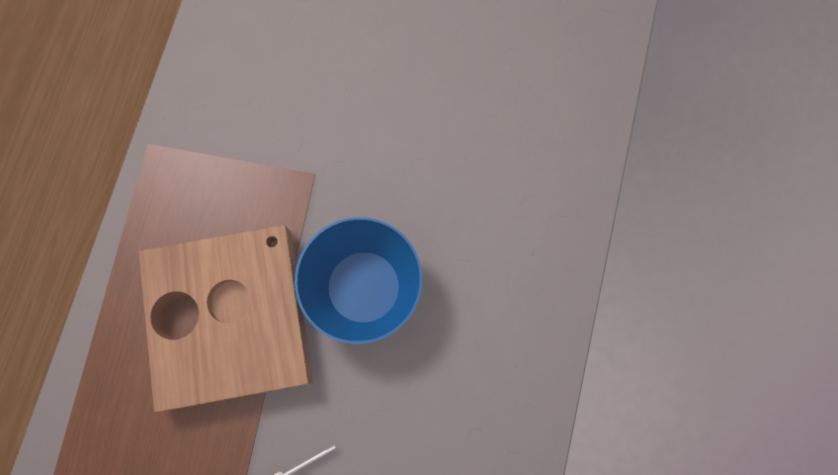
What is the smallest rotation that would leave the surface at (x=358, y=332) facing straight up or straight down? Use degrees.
68 degrees
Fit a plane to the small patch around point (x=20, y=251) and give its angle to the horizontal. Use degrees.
90 degrees
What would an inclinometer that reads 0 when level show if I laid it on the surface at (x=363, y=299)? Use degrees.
0 degrees
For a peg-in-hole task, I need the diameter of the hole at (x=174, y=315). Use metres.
0.05 m
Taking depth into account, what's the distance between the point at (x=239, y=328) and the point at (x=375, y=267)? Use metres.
0.16 m
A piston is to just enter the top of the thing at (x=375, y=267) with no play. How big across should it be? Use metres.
0.13 m
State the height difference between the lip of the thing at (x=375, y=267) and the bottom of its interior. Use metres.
0.06 m
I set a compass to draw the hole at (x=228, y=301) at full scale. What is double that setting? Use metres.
0.05 m
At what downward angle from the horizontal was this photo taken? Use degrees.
78 degrees
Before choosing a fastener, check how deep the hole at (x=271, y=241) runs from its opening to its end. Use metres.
0.02 m
